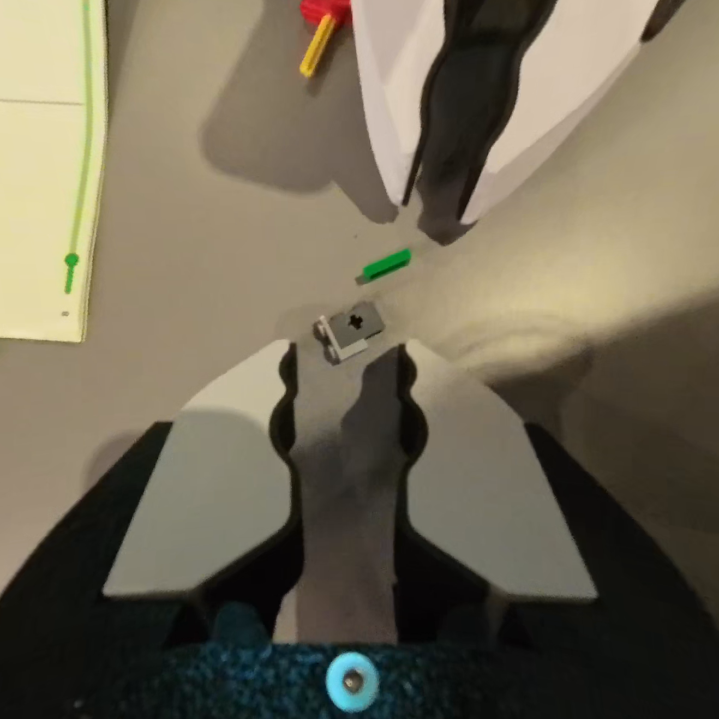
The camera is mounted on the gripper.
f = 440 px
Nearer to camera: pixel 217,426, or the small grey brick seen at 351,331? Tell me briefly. Pixel 217,426, it seems.
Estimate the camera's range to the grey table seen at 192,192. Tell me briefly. Roughly 15.5 cm.
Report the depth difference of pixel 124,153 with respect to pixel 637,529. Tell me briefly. Roughly 8.5 cm.
